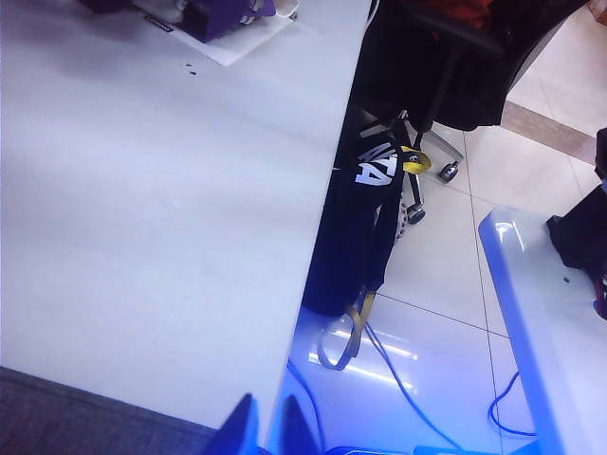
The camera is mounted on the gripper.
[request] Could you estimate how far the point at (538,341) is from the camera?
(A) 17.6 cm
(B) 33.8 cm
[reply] B
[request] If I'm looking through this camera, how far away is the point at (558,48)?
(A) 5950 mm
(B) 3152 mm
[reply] B
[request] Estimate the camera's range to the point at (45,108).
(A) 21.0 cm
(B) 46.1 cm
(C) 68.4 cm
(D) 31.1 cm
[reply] D
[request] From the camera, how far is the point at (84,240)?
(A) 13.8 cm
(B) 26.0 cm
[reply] B
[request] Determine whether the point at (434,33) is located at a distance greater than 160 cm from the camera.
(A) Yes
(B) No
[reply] B
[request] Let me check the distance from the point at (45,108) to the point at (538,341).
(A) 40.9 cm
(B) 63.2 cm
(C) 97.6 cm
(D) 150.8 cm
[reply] A
